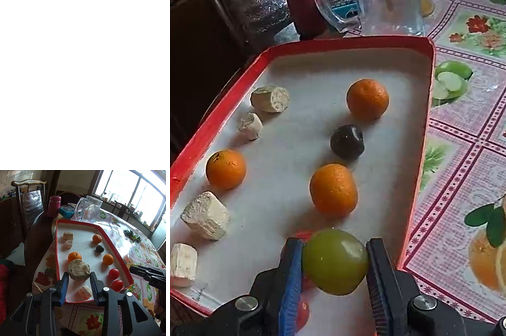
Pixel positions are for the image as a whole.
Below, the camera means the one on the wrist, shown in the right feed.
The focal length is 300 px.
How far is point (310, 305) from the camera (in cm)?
16.6
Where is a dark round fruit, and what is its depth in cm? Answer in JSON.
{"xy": [347, 141], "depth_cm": 22.3}
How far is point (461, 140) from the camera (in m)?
0.222
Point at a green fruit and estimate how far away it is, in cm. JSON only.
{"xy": [335, 260], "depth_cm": 10.5}
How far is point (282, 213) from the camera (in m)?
0.216
